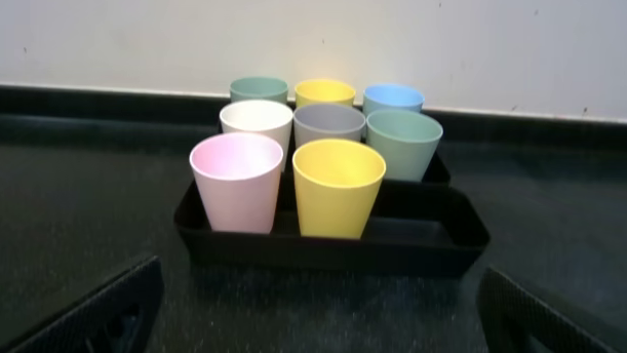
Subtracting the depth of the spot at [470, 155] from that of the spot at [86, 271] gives -8.0 in.
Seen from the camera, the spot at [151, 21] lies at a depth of 17.1 in.
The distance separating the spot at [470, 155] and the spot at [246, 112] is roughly 12.5 in.
